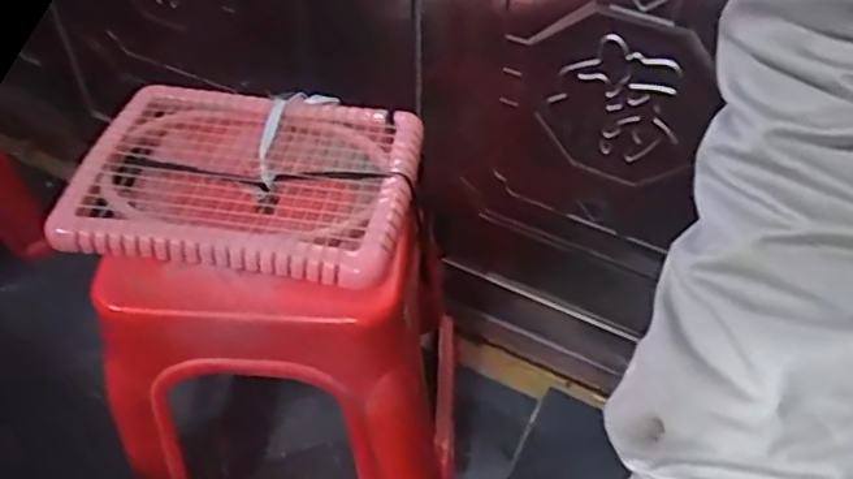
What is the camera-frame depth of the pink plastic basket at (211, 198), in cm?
74.8
